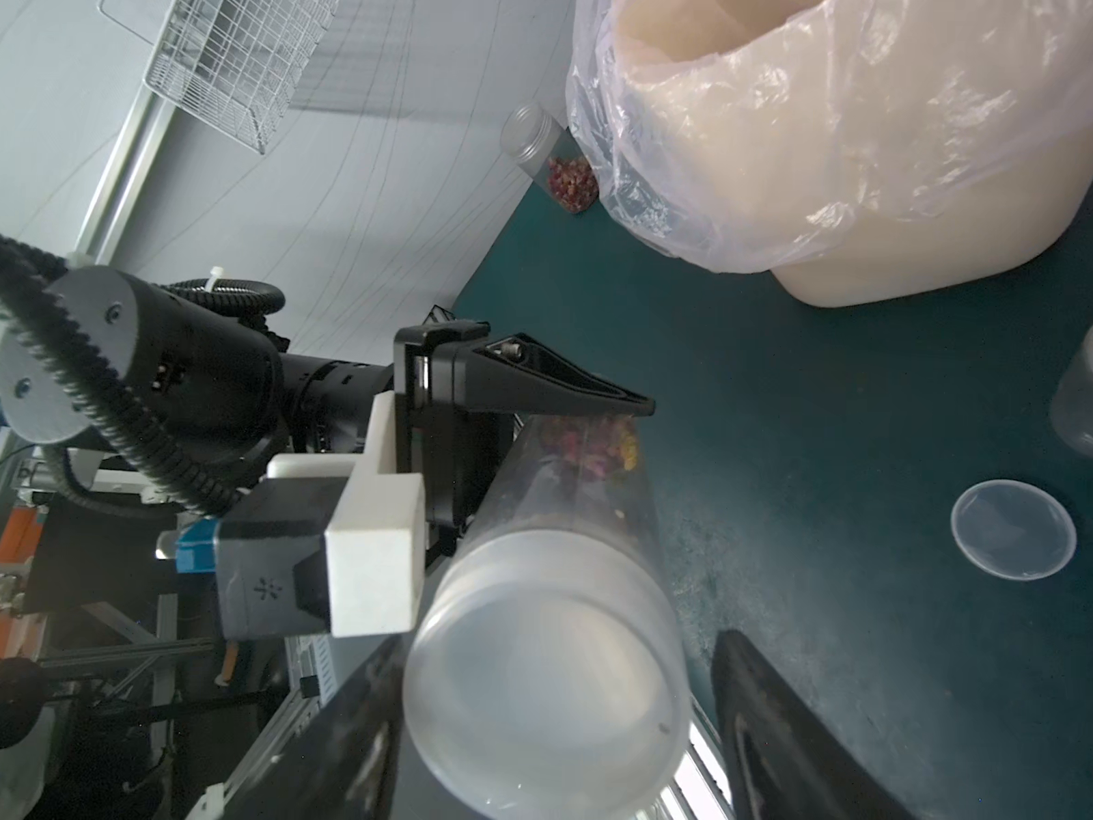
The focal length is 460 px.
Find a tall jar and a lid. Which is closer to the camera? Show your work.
Tall jar: at (537, 141), depth ≈ 52.8 cm
Lid: at (1015, 534), depth ≈ 28.3 cm
Depths: 28.3 < 52.8
Answer: lid
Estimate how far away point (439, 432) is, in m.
0.180
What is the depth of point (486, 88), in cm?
60.8
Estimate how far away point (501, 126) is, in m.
0.642
